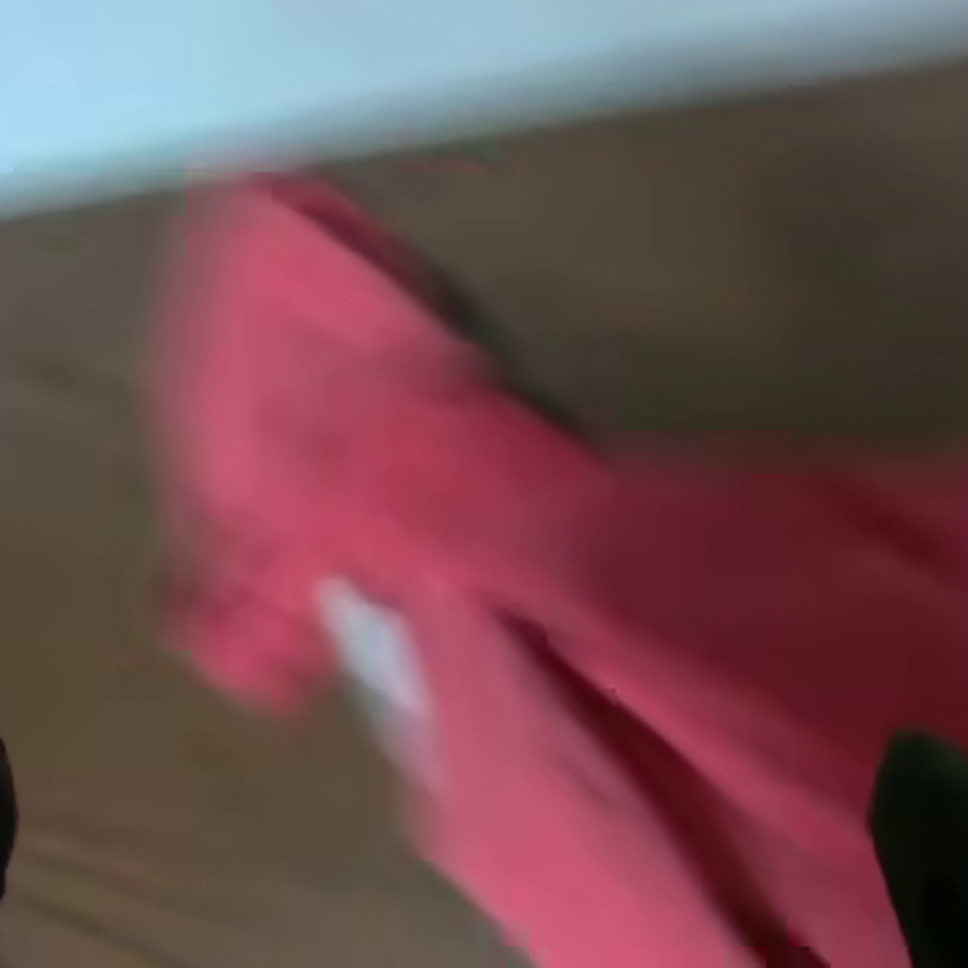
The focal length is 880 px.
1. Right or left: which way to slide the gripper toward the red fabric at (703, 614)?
right
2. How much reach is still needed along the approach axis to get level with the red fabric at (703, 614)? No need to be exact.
That'd be 15 cm.
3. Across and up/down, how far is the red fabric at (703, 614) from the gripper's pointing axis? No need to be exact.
Shift 8 cm to the right and 7 cm down.
